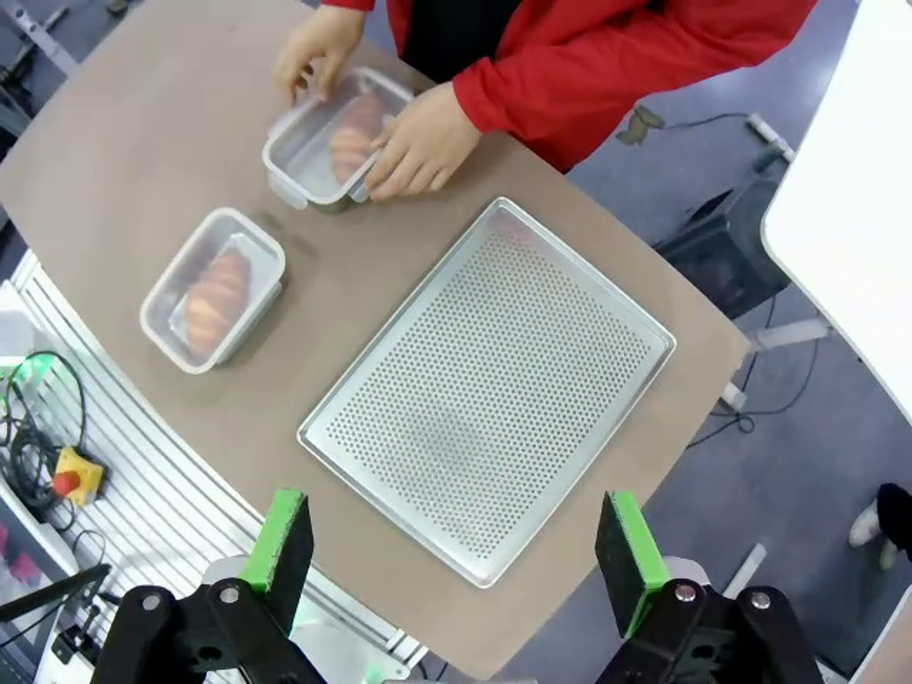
> Looking at the picture, what's the actual width of the perforated metal tray?
About 0.408 m.
